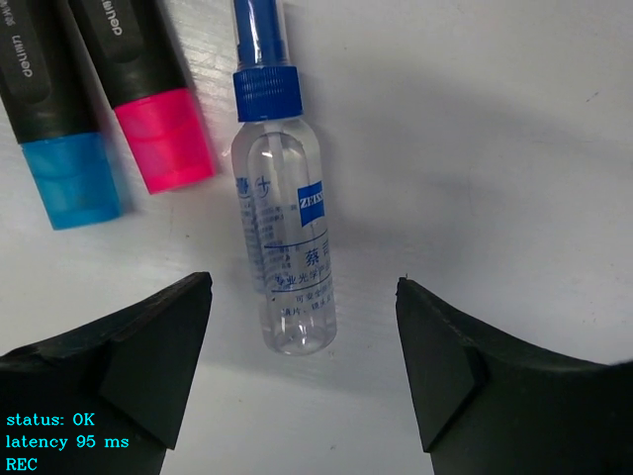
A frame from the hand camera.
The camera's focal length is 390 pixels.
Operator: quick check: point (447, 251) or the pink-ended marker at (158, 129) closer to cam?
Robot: pink-ended marker at (158, 129)
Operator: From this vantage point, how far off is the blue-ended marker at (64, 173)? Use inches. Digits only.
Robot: 5.4
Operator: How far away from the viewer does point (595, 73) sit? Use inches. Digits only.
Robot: 6.2
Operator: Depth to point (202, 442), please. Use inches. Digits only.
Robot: 7.9
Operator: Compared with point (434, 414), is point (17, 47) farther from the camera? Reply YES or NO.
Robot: YES.
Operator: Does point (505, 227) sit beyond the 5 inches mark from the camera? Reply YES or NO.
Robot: YES.
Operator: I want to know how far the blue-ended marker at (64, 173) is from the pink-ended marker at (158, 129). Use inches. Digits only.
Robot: 1.5
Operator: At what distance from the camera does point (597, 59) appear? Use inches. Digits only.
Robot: 6.2
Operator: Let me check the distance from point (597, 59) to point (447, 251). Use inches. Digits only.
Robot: 3.9
